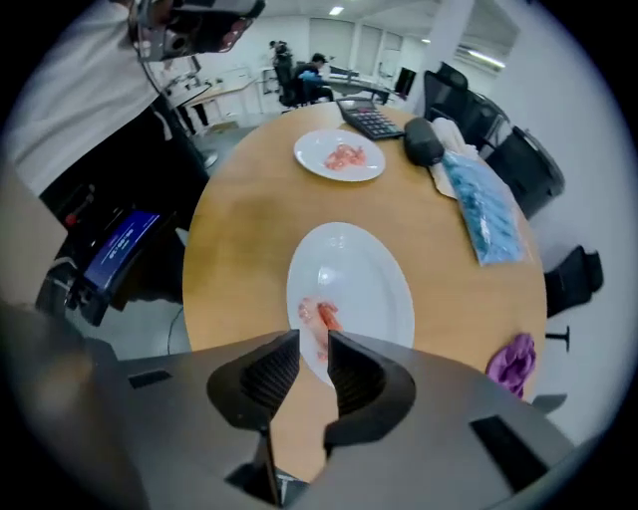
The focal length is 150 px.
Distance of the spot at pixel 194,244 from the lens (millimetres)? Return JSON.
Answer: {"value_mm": 170}
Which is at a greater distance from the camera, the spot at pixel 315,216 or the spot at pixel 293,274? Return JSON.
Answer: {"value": "spot at pixel 315,216"}
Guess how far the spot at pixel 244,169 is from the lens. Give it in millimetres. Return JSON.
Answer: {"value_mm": 214}
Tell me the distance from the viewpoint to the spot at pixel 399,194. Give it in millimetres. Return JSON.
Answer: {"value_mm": 208}
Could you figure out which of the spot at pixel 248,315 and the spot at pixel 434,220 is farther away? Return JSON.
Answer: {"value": "spot at pixel 434,220"}
